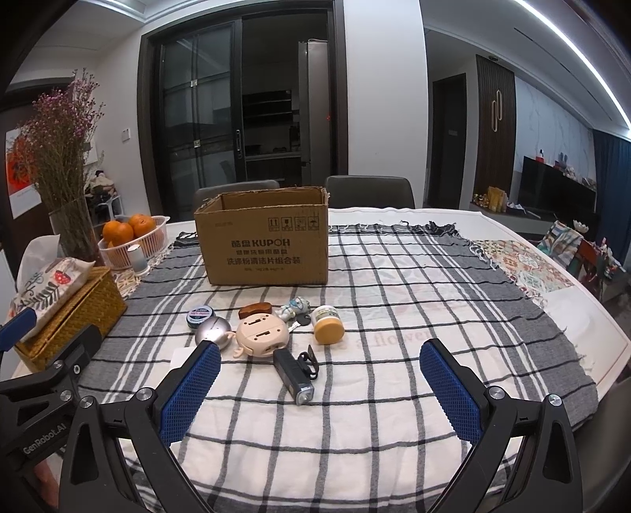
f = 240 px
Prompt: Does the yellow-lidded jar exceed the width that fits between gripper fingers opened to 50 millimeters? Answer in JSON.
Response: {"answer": false}

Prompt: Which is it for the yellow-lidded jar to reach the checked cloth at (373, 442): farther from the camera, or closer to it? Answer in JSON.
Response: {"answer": "closer"}

